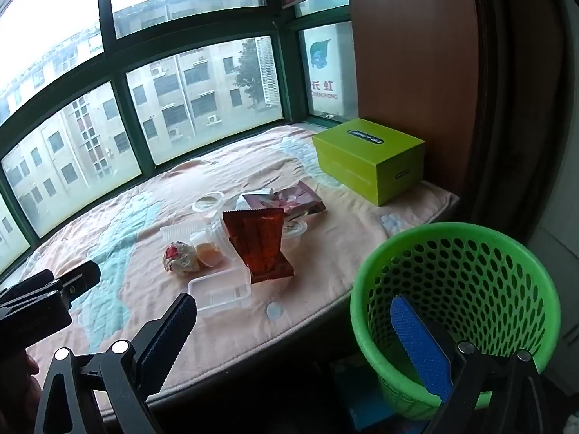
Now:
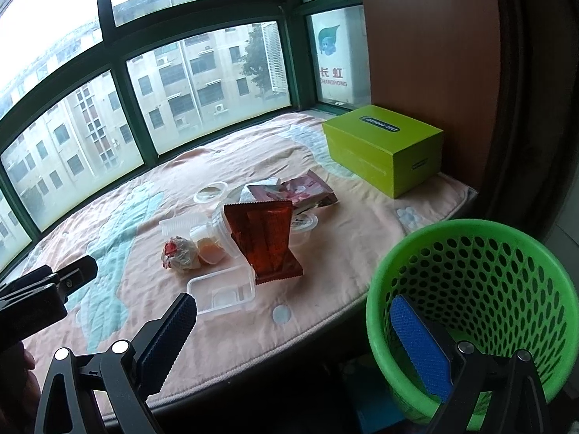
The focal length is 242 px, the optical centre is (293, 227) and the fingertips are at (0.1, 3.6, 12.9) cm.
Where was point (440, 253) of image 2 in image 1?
[421, 254]
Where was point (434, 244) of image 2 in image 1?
[415, 246]
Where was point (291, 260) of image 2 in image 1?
[283, 262]
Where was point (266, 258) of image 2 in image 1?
[260, 260]
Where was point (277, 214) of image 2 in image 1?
[271, 221]
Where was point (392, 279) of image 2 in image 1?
[375, 278]
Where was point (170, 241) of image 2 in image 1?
[171, 245]
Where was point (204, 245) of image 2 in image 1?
[203, 250]
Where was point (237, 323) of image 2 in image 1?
[234, 319]
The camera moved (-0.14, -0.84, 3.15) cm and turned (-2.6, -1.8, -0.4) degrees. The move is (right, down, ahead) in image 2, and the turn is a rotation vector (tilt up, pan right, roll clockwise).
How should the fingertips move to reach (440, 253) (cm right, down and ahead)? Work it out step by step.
Match in image 1: (421, 254)
Lens distortion: too large to triangulate
Estimated depth: about 29.3 cm
Right of the camera: about 20.6 cm
Down from the camera: about 3.6 cm
From the fingertips = (right, down, depth) - fingertips = (20.6, 3.6, 29.3) - (0.1, 3.6, 12.9) = (20.5, 0.0, 16.4) cm
Would closing now pinch that exact spot? no
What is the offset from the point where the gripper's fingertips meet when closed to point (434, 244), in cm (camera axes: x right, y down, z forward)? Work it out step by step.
Match in image 1: (415, 246)
Lens distortion: too large to triangulate
Estimated depth: about 28.7 cm
Right of the camera: about 19.1 cm
Down from the camera: about 2.2 cm
From the fingertips = (right, down, depth) - fingertips = (19.1, 2.2, 28.7) - (0.1, 3.6, 12.9) = (19.0, -1.4, 15.8) cm
Would closing now pinch that exact spot? no
